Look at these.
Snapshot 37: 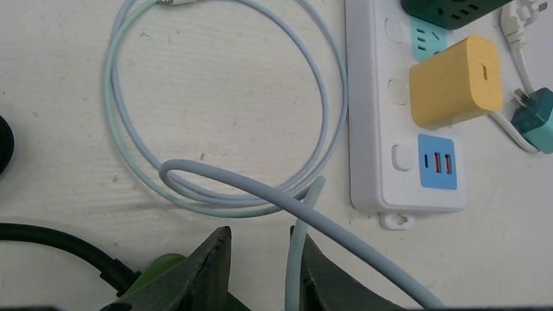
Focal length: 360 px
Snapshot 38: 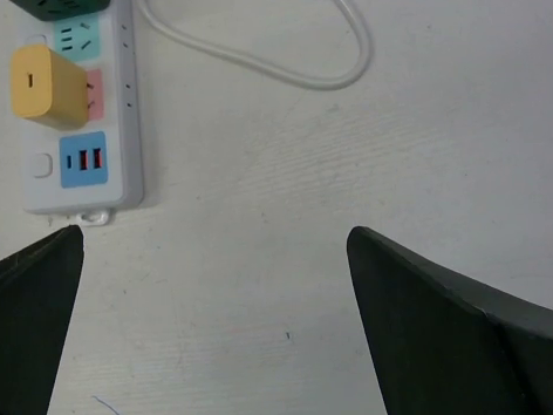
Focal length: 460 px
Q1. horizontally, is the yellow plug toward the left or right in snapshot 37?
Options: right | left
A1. right

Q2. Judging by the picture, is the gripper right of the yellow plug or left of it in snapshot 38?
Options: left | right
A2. right

